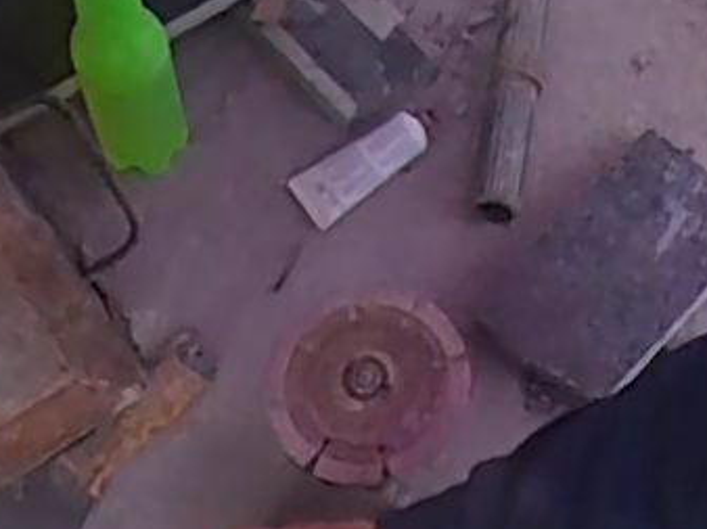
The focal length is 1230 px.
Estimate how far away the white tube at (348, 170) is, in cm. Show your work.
Edges: (302, 208), (419, 121)
Real size ≈ 9.6 cm
Size in pixels = √((419 - 302)² + (208 - 121)²) = 146 px
Distance = focal length · real size / size in pixels = 1230 · 9.6 / 146 = 80.9 cm
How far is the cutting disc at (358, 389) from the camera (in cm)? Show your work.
Edges: (270, 387), (471, 387)
Real size ≈ 10.8 cm
Size in pixels = 471 - 270 = 201 px
Distance = focal length · real size / size in pixels = 1230 · 10.8 / 201 = 66.1 cm
